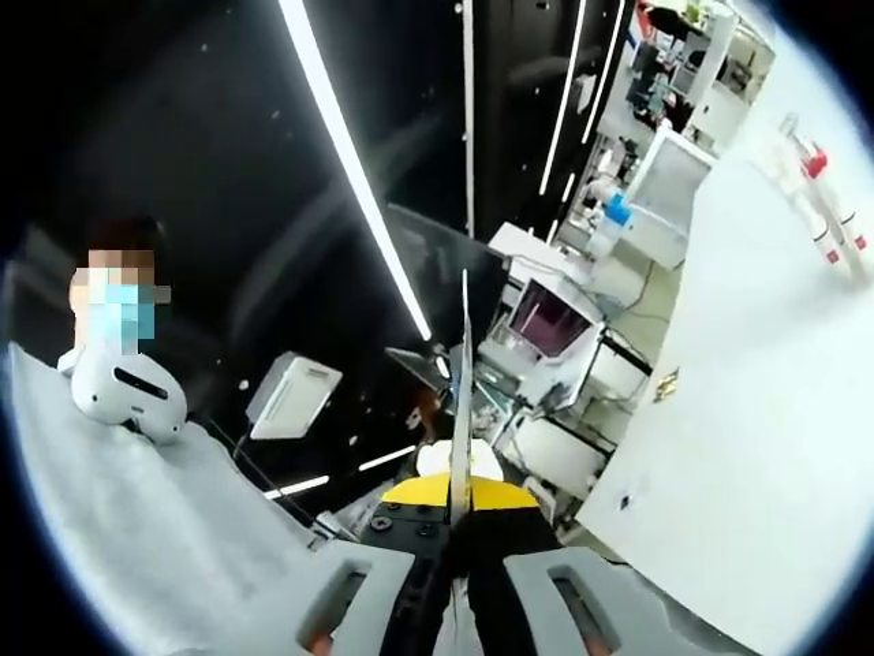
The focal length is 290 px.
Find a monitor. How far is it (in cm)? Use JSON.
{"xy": [552, 320], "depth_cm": 84.0}
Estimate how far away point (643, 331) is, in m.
2.517
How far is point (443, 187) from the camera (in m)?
3.074
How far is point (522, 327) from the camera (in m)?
1.002
